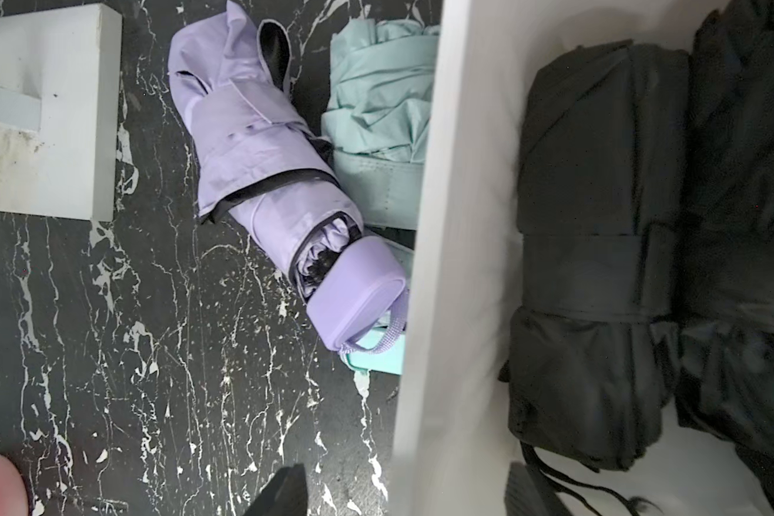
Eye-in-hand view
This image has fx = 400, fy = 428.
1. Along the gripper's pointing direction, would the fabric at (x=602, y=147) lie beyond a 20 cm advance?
No
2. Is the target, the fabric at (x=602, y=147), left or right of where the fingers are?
Right
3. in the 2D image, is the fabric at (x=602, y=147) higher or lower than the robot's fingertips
Higher
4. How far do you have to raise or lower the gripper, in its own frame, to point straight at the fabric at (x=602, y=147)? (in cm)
Up 5.8 cm
